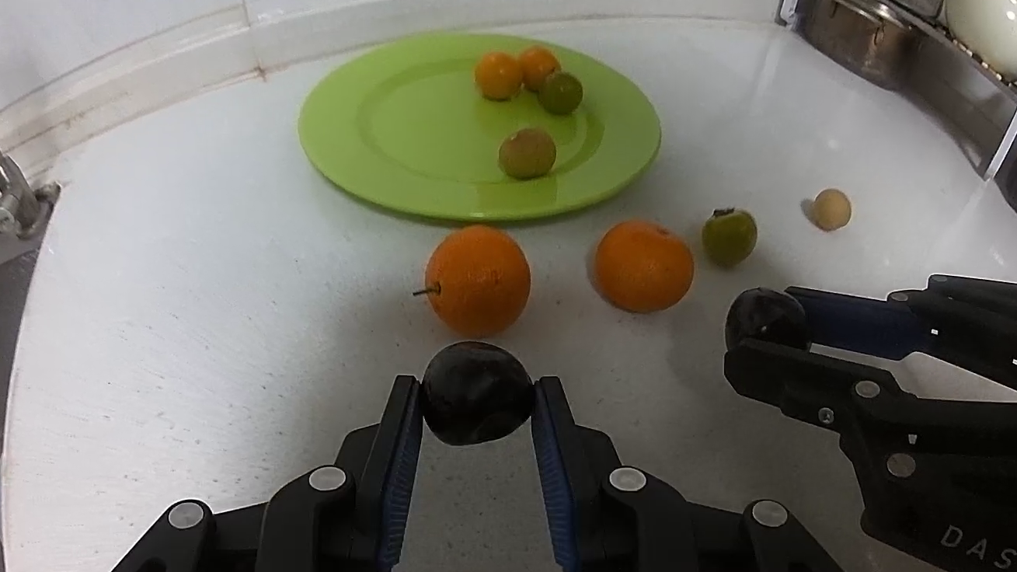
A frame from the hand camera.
1. Looking at this photo directly, which side of the picture is the green fruit at (729, 237) on, right or left?
(A) right (B) left
(A) right
2. Is this statement true or false: the dark plum is not to the right of the green fruit at (729, 237)?
(A) false (B) true
(B) true
3. If the arm drove the camera straight at either of the dark plum or the green fruit at (729, 237) at the same speed, which would leave less time to stop before impact?
(A) the dark plum (B) the green fruit
(A) the dark plum
4. To bring the camera into contact with one of the green fruit at (729, 237) or the dark plum, which needs less travel?
(A) the green fruit (B) the dark plum
(B) the dark plum
